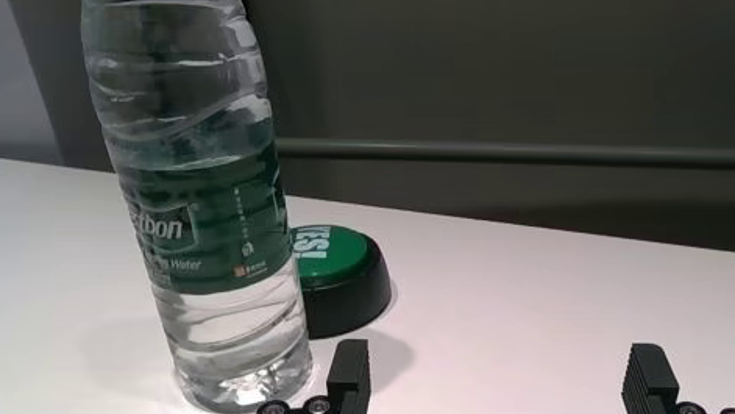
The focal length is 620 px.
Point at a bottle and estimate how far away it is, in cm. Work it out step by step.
Location: (175, 64)
Opposite edges: (115, 166), (273, 138)
Size in pixels = √((273 - 115)² + (166 - 138)²) = 160 px
Actual size ≈ 5.8 cm
Distance from the camera = focal length × actual size / size in pixels = 620 × 5.8 / 160 = 22.5 cm
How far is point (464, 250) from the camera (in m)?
0.433
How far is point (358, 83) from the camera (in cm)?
90.7
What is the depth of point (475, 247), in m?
0.436
